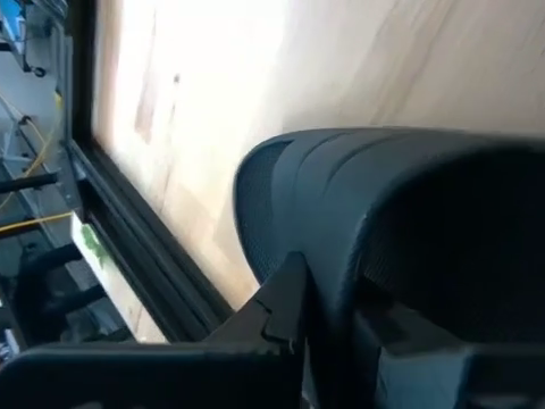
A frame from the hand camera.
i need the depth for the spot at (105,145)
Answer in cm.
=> 35.0 cm
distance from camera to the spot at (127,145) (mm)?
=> 320 mm
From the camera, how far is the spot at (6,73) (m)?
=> 3.049 m
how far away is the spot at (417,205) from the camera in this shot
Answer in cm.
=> 13.0 cm
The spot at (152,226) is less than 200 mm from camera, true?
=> no
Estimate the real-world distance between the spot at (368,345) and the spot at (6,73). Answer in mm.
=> 3857 mm
